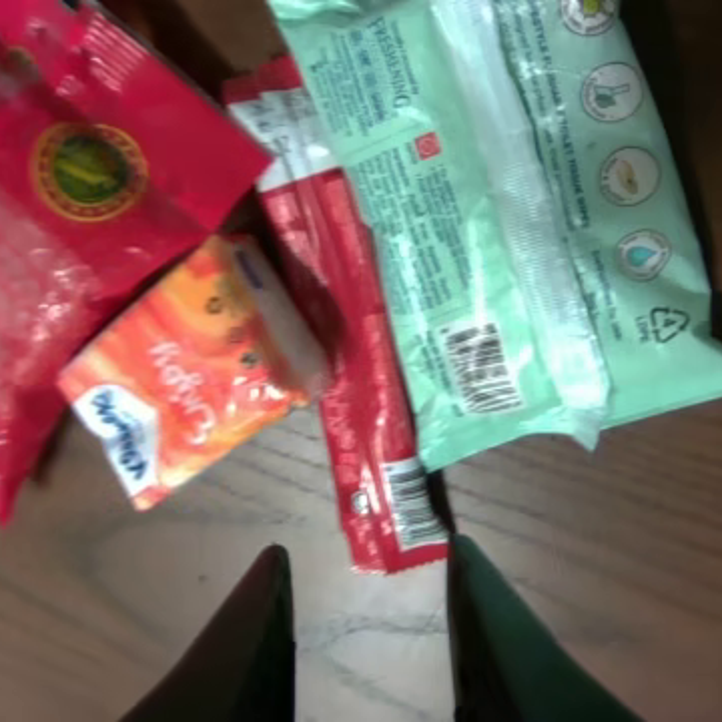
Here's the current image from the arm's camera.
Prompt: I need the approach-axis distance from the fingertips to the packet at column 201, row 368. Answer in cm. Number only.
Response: 8.3

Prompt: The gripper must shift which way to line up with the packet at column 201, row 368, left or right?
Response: left

